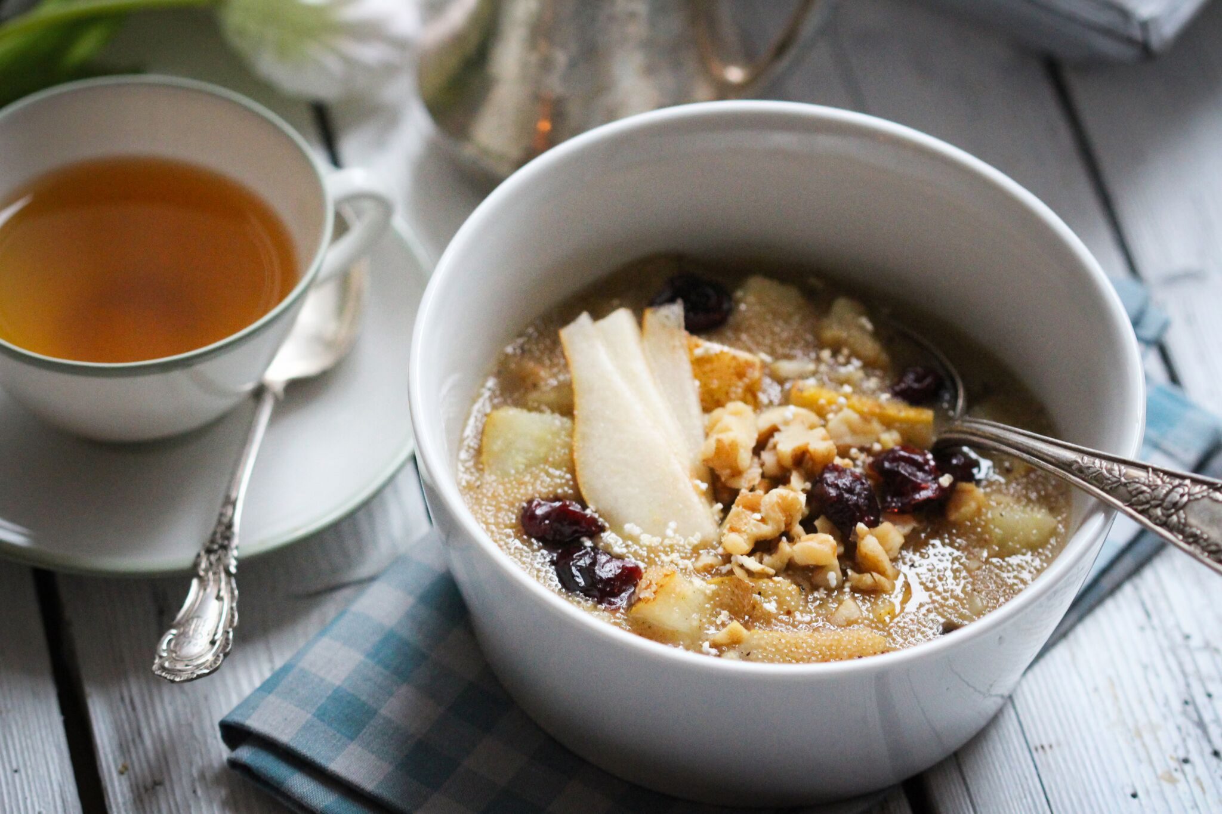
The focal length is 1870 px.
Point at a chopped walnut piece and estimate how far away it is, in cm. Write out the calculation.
Position in the image: (761, 517)
Edges: (721, 539), (804, 494)
Span in pixels = sqrt((804 - 721)^2 + (539 - 494)^2) = 94 px
Real span: about 1.9 cm
Distance = focal length * real span / span in pixels = 1870 * 1.9 / 94 = 37.8 cm
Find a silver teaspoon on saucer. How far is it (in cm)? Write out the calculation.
Position in the image: (219, 553)
Edges: (171, 677), (358, 264)
Span in pixels = sqrt((358 - 171)^2 + (677 - 264)^2) = 453 px
Real span: about 9.9 cm
Distance = focal length * real span / span in pixels = 1870 * 9.9 / 453 = 40.9 cm
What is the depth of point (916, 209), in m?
0.413
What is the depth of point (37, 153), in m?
0.445
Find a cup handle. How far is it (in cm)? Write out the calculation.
Position in the image: (358, 222)
Edges: (341, 272), (367, 170)
Span in pixels = sqrt((367 - 341)^2 + (272 - 170)^2) = 105 px
Real span: about 2.5 cm
Distance = focal length * real span / span in pixels = 1870 * 2.5 / 105 = 44.5 cm
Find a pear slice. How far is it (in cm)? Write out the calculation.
Position in the image: (626, 445)
Edges: (565, 328), (675, 534)
Span in pixels = sqrt((675 - 565)^2 + (534 - 328)^2) = 234 px
Real span: about 4.8 cm
Distance = focal length * real span / span in pixels = 1870 * 4.8 / 234 = 38.4 cm
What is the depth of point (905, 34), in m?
0.552
